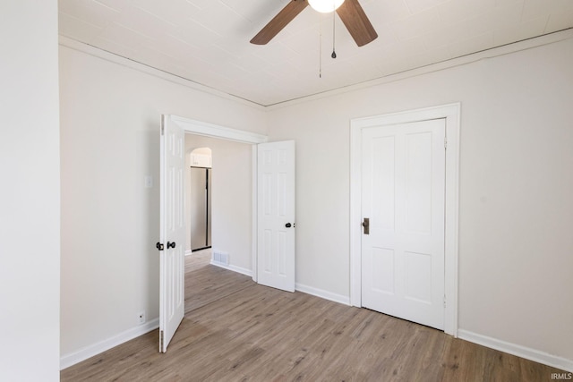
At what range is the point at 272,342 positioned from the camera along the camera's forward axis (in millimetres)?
2482

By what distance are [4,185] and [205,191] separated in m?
4.88

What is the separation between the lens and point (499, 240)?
236 centimetres

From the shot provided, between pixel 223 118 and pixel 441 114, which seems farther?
pixel 223 118

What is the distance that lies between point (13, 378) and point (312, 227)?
290cm

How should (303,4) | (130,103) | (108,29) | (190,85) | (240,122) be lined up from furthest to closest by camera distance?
1. (240,122)
2. (190,85)
3. (130,103)
4. (108,29)
5. (303,4)

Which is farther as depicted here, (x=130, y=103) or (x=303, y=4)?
(x=130, y=103)

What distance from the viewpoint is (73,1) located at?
5.70 feet

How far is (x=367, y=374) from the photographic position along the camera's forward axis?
6.77ft

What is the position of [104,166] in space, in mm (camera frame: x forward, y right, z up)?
(2377, -1664, 221)

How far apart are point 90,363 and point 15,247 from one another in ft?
4.74

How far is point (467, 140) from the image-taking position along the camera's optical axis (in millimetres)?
2492

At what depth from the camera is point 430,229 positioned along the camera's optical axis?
2713 mm

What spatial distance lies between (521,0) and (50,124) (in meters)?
3.01

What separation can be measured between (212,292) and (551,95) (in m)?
4.16

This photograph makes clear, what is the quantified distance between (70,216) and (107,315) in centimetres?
97

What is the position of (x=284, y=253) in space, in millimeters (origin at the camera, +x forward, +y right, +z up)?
(3684, -32, -887)

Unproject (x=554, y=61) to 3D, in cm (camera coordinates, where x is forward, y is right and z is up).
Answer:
(214, 220, 107)

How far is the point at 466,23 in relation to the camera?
198 centimetres

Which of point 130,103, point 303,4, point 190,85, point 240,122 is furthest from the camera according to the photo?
point 240,122

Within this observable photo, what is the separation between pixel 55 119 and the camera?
1.45 m

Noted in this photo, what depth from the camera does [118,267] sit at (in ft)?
8.11
